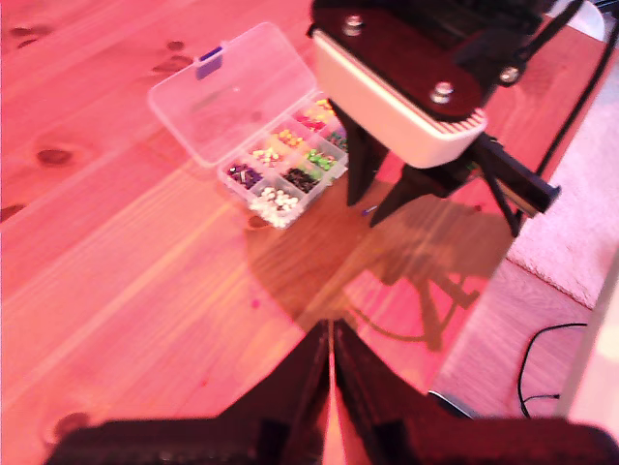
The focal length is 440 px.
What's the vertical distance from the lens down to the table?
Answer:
25.4 cm
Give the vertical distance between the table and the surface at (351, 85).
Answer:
15.0 cm
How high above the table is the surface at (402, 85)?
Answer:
16.0 cm
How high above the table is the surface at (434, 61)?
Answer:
16.2 cm
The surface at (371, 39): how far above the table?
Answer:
16.1 cm
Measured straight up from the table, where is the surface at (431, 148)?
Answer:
14.7 cm
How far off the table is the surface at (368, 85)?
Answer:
15.5 cm
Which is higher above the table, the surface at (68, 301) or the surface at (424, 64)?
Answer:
the surface at (424, 64)
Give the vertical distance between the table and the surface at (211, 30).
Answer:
0.0 cm
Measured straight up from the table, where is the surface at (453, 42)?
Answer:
16.1 cm
